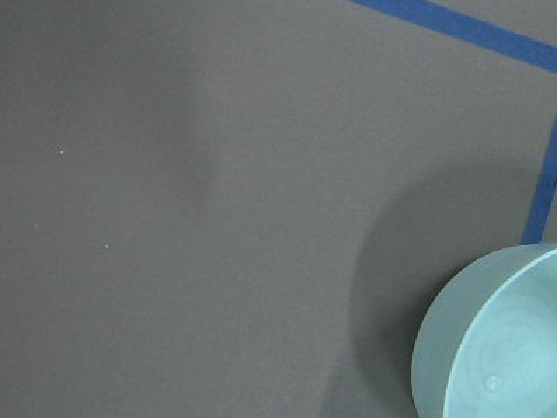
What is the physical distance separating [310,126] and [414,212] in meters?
0.06

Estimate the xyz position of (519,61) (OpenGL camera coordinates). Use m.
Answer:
(0.100, 0.061, -0.272)

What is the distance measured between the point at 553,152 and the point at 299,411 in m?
0.15

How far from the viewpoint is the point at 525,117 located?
277mm

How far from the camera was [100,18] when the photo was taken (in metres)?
0.23

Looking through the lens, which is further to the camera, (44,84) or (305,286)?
(305,286)

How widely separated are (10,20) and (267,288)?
0.442 ft

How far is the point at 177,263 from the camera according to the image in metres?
0.24

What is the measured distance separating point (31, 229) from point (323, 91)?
11.9 centimetres

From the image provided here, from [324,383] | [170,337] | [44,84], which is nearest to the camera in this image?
[44,84]

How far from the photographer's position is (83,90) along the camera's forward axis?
22.7 cm

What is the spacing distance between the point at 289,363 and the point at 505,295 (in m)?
0.10

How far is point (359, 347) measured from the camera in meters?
0.27

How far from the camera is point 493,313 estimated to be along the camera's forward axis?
282mm

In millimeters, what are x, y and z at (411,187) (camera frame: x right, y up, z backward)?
(54, 9, -267)

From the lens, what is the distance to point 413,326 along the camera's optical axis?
0.28m

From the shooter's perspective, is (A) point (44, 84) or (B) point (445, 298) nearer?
(A) point (44, 84)

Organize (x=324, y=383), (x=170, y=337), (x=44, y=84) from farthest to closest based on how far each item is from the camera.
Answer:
(x=324, y=383) → (x=170, y=337) → (x=44, y=84)

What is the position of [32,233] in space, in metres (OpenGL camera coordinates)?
(-0.087, -0.009, -0.229)

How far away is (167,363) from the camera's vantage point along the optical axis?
0.25m

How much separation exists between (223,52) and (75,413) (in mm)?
145

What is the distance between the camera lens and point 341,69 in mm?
252

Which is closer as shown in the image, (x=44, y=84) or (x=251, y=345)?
(x=44, y=84)
